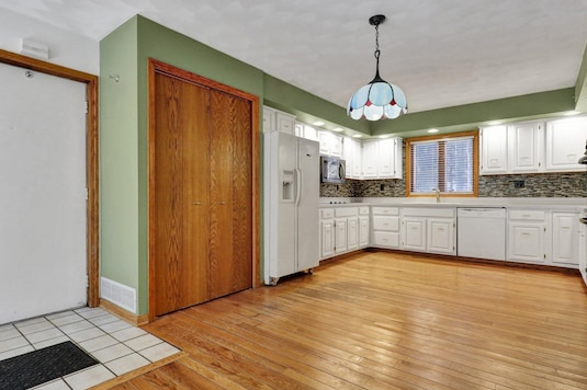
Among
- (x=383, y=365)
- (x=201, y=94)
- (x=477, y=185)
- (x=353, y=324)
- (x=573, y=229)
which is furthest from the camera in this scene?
(x=477, y=185)

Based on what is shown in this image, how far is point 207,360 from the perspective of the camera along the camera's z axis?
209 centimetres

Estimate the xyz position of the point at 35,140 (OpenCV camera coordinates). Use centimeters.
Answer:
(-219, -46, 272)

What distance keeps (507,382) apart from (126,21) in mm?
3701

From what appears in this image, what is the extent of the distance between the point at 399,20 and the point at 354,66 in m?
1.01

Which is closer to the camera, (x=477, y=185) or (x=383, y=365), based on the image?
(x=383, y=365)

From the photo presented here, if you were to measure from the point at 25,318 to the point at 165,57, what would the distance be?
2498 millimetres

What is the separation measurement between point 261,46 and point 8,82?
2.20 meters

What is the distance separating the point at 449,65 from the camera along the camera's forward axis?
395 cm

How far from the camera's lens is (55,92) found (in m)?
2.84

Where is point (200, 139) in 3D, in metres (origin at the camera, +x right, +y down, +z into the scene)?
(-0.91, -0.54, 3.22)

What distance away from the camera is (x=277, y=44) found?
3319mm

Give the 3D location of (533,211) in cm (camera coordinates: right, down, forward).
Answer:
(339, 24, 501)

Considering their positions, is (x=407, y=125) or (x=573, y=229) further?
(x=407, y=125)

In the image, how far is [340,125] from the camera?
18.4 ft

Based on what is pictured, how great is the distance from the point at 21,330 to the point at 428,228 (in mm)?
5478

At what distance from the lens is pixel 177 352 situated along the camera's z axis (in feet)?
7.21

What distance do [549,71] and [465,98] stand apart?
3.64 feet

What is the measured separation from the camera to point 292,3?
2.65m

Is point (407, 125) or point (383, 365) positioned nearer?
point (383, 365)

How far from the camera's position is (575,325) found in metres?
2.82

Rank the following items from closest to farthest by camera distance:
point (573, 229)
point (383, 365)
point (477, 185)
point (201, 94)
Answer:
1. point (383, 365)
2. point (201, 94)
3. point (573, 229)
4. point (477, 185)

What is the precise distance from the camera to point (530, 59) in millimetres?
3824
